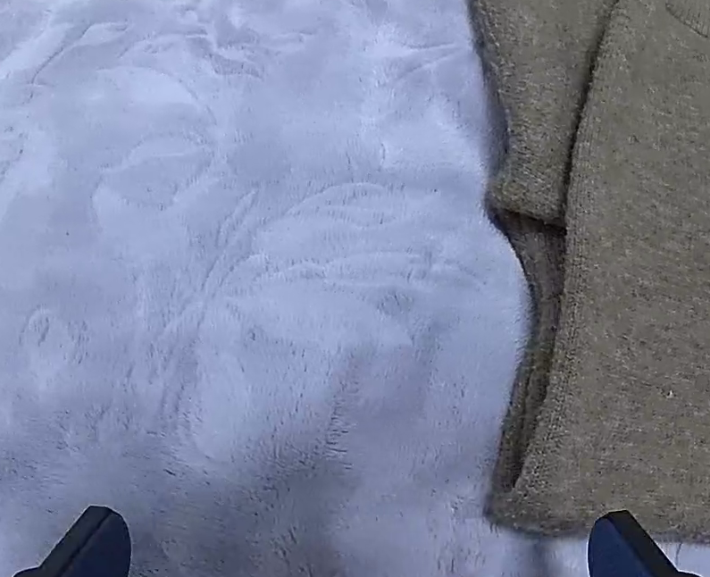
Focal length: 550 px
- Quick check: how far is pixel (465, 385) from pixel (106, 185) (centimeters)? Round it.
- 12cm
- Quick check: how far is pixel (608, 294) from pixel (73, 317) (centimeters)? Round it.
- 15cm
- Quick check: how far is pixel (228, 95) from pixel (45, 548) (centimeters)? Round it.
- 14cm
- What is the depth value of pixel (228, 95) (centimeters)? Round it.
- 16cm
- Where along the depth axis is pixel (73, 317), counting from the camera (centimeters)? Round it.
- 14cm
